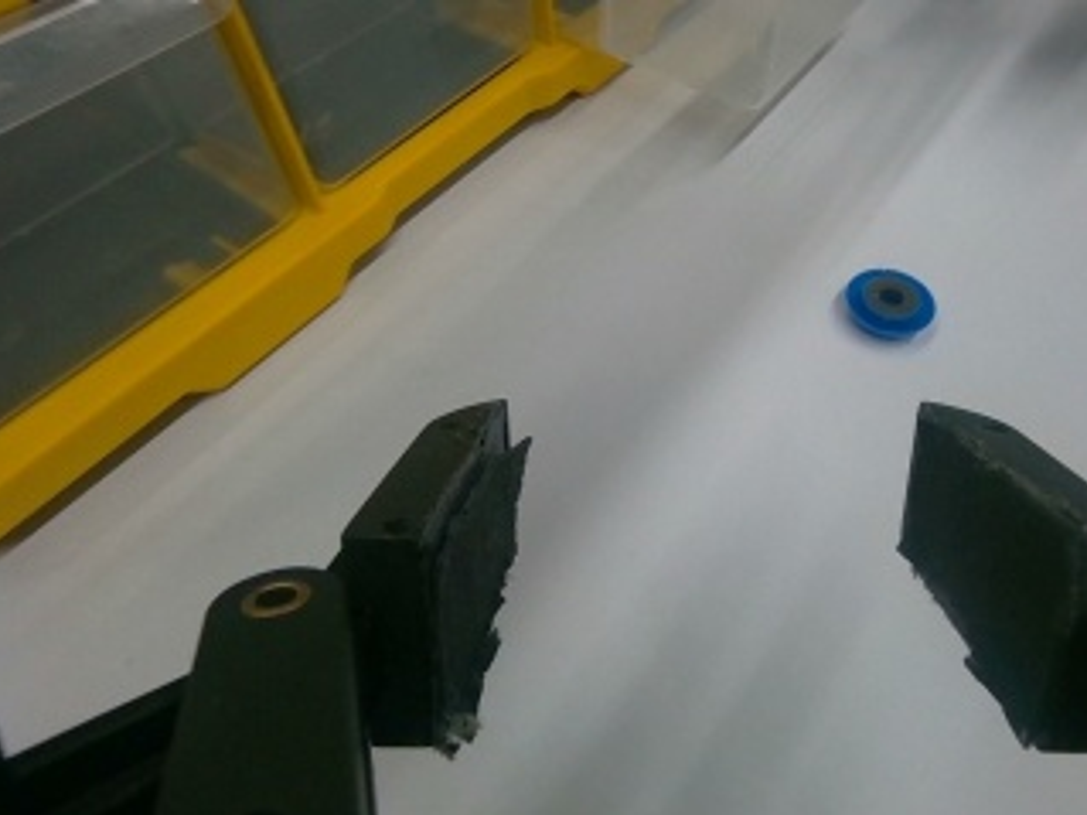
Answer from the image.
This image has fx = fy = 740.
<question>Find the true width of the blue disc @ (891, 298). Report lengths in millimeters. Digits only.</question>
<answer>27</answer>
